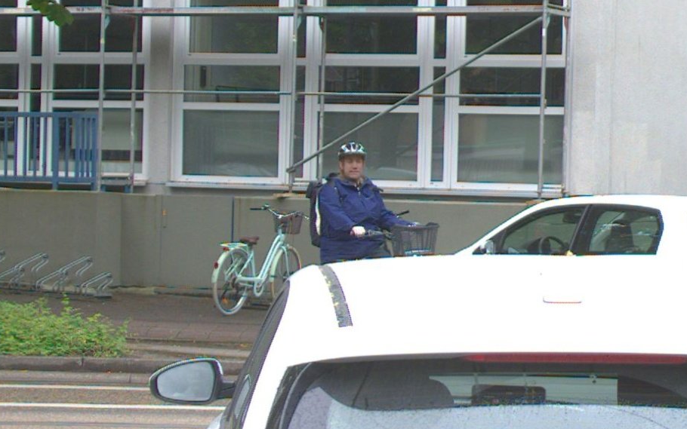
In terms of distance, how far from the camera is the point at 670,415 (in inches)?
205

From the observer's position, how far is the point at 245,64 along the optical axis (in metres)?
31.3

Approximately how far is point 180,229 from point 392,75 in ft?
22.4

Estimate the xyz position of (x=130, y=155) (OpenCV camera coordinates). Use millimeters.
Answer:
(-2614, -719, 32053)

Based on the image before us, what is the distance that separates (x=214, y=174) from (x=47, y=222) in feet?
7.12

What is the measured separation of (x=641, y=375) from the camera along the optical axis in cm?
517

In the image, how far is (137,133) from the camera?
32280 mm

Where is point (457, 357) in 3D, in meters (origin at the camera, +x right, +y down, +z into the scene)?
(0.23, 0.29, 5.22)

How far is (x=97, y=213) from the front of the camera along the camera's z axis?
99.1 feet

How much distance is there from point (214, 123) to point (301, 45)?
2.81 m

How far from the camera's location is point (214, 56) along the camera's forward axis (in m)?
31.4

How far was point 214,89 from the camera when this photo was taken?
1258 inches

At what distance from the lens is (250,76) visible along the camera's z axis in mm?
32563

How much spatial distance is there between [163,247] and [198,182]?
139 cm

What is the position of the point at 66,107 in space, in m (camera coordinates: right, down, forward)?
(-3.43, -1.32, 32.33)

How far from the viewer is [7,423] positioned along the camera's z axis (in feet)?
51.4
